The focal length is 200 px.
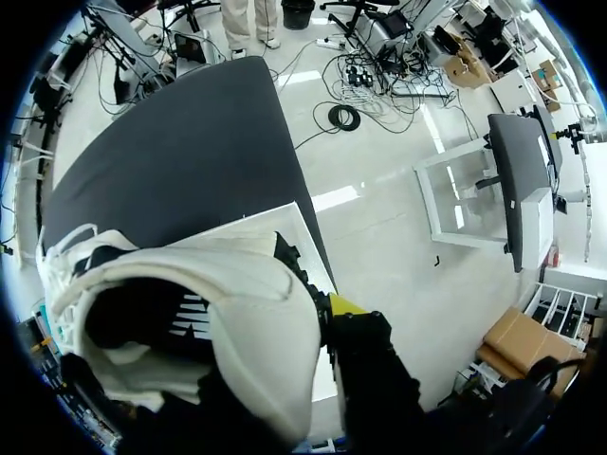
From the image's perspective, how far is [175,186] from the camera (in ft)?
1.06

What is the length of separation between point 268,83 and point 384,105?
116.0 centimetres

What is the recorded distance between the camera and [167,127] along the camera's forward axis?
1.034 feet

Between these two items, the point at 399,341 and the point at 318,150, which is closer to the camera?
the point at 318,150

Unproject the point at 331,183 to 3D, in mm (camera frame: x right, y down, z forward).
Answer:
(121, -217, 1137)

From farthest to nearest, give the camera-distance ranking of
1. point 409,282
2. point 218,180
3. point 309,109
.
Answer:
point 409,282 → point 309,109 → point 218,180

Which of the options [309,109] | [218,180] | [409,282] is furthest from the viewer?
[409,282]

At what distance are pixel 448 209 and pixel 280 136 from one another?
1366mm

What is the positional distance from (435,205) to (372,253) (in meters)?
0.56

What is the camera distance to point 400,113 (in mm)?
1193

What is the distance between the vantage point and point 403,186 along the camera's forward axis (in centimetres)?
120.2

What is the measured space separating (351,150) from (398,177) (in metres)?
0.36

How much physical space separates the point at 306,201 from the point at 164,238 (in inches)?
11.63

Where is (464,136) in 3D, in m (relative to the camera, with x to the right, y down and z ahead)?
(1.394, -0.763, 1.292)

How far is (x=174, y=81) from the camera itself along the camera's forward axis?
0.31 m

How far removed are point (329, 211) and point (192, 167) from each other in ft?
2.89

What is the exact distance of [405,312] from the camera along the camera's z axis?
1.22 m

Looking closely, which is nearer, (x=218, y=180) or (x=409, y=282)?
(x=218, y=180)

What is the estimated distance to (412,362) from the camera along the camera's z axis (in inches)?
49.42

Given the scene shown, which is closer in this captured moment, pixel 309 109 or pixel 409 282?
pixel 309 109

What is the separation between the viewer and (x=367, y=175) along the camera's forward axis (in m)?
1.17

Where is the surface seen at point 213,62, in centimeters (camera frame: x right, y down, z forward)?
(-54.0, -88.8, 74.8)

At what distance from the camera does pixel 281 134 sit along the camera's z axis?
1.141 ft
